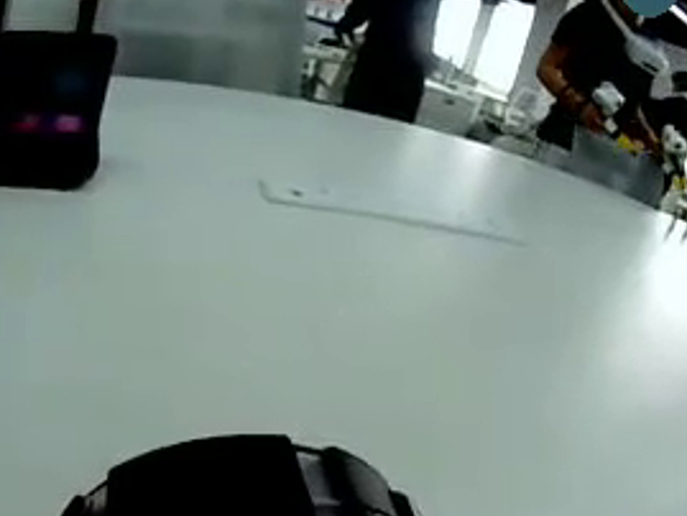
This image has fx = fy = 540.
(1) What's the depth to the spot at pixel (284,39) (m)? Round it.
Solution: The camera sees the spot at pixel (284,39) at a depth of 1.12 meters.
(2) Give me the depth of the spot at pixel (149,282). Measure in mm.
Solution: The camera is separated from the spot at pixel (149,282) by 300 millimeters.
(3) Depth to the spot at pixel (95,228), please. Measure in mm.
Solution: In camera coordinates, the spot at pixel (95,228) has a depth of 344 millimeters.
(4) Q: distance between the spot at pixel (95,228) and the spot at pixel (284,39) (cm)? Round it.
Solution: The spot at pixel (95,228) and the spot at pixel (284,39) are 90 centimeters apart.
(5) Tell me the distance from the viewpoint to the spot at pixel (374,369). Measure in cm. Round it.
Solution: From the viewpoint of this photo, the spot at pixel (374,369) is 28 centimeters away.
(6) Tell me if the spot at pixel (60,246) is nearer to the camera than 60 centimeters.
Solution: yep
